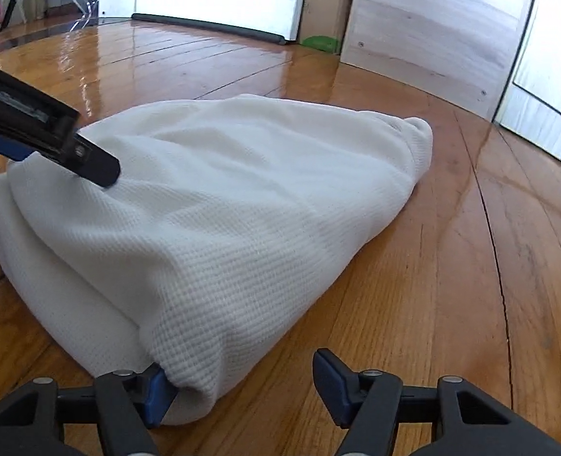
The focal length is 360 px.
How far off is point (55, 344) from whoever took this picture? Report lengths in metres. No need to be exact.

0.15 m

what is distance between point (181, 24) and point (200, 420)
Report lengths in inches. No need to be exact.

50 in

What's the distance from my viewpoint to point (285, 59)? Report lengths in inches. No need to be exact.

31 in

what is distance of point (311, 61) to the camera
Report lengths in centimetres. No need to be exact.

83 cm

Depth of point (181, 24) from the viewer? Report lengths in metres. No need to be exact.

1.09 m

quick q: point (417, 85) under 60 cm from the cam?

No

